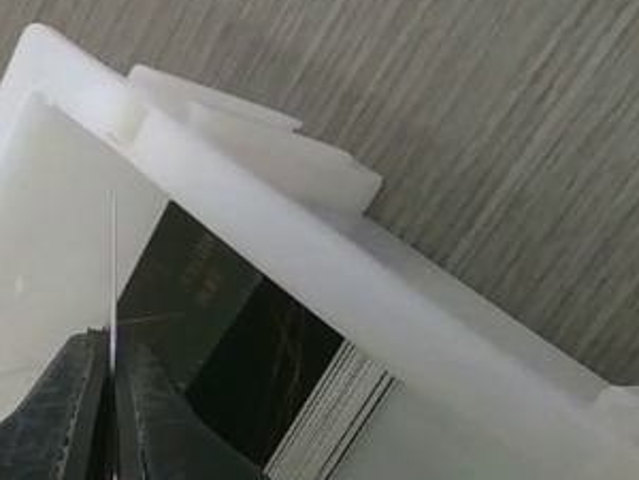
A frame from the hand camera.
**Question:** How far off is the spot at column 150, row 222 from whoever took this picture? Give it in cm. No need to be exact.
**Answer:** 20 cm.

**Question:** What's the distance to the spot at column 45, row 65 from the camera position? Give it in cm. No need to be exact.
**Answer:** 16 cm.

**Question:** Find the distance between the spot at column 154, row 212 and the camera. Give it in cm. No need to be exact.
**Answer:** 20 cm.

